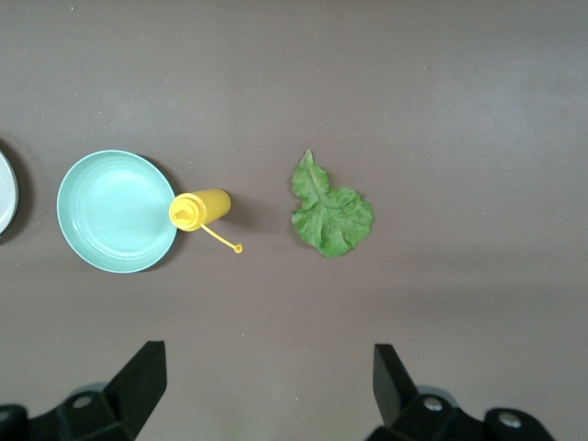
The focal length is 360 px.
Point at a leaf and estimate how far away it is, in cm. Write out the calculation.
Pixel: (333, 220)
Edge pixels: (292, 182), (359, 242)
Size in the image = √((359 − 292)² + (242 − 182)²) = 90 px
Physical size ≈ 14.3 cm
Depth = focal length × physical size ÷ size in the image = 360 × 14.3 ÷ 90 = 57.2 cm
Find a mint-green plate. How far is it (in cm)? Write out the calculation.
Pixel: (115, 197)
Edge pixels: (116, 151), (116, 272)
Size in the image = 272 − 151 = 121 px
Physical size ≈ 19.6 cm
Depth = focal length × physical size ÷ size in the image = 360 × 19.6 ÷ 121 = 58.3 cm
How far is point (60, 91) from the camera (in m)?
0.56
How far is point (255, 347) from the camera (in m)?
0.61
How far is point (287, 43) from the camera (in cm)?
53.5
